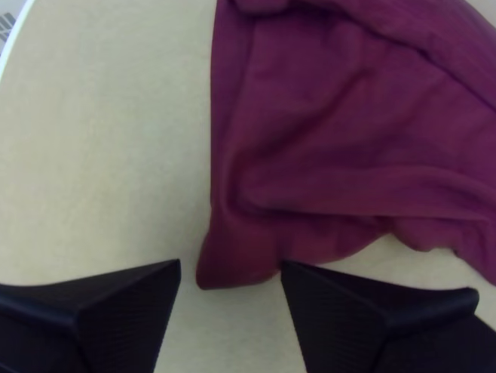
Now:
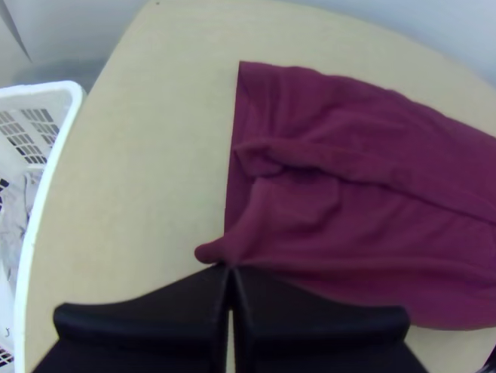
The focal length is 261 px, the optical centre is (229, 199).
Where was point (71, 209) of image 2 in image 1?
[20, 94]
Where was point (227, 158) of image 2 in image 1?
[214, 2]
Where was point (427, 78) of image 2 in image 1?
out of view
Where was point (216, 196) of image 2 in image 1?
[199, 42]
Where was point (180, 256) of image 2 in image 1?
[147, 122]
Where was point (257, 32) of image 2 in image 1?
out of view
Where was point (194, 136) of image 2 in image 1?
out of view
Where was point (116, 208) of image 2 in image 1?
[69, 77]
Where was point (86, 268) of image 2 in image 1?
[32, 161]
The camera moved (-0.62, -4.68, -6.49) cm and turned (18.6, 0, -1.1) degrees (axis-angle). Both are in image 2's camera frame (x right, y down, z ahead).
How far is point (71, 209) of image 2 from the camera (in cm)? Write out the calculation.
Same point in image 1: (20, 94)
Lens distortion: too large to triangulate
Depth ≈ 23.1 cm
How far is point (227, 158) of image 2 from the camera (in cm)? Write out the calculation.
Same point in image 1: (214, 2)
Lens distortion: too large to triangulate
Depth ≈ 24.6 cm
